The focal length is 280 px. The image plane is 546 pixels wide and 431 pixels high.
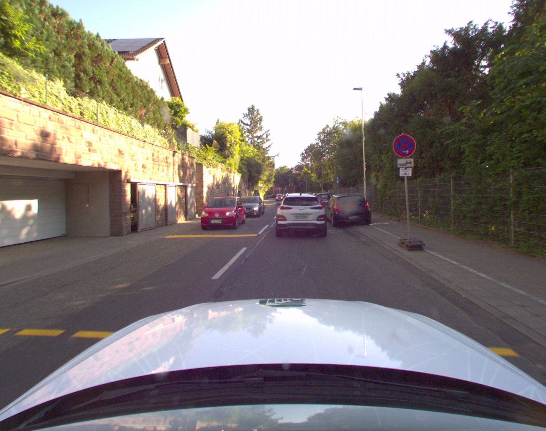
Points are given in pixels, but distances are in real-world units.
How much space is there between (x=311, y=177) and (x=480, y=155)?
70.4m

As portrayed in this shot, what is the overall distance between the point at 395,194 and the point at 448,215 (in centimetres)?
492

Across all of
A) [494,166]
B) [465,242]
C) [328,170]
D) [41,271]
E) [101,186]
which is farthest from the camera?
[328,170]

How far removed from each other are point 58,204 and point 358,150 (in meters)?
22.6

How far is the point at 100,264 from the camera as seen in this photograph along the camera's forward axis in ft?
21.8

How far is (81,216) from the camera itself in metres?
11.2

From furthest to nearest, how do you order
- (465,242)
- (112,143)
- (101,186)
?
(101,186) > (112,143) > (465,242)

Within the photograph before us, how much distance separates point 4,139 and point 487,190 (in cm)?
1200

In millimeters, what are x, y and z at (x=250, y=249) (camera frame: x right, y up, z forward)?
(-607, -888, 7801)

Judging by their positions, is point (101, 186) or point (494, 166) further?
point (101, 186)

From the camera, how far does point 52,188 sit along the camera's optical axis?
10.7 meters

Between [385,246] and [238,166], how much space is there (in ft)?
88.5

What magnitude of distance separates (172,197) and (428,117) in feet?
41.3

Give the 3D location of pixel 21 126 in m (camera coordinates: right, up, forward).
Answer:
(-6.07, 2.15, 6.83)

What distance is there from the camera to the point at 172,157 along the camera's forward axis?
1509cm

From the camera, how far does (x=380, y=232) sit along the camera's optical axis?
10192 mm

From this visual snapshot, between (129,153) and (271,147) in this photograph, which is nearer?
(129,153)

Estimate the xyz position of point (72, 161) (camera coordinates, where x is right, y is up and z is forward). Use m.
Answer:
(-5.97, 1.60, 8.48)

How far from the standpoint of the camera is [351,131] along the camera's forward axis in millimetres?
27627

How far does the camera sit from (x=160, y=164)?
45.2ft

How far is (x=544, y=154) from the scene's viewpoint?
5.94 m

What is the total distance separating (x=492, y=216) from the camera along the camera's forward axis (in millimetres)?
7397

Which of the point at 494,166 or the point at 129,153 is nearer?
the point at 494,166
